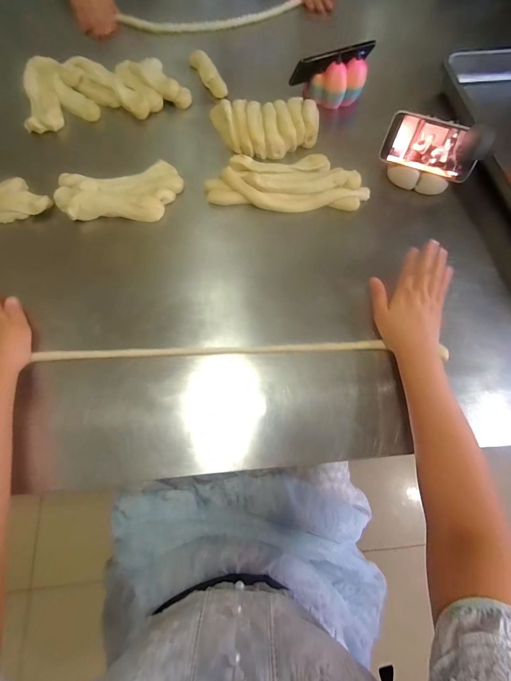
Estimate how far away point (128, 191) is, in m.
0.505
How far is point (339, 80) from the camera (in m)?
0.573
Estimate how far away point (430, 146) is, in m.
0.519
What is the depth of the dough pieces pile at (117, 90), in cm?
61.9
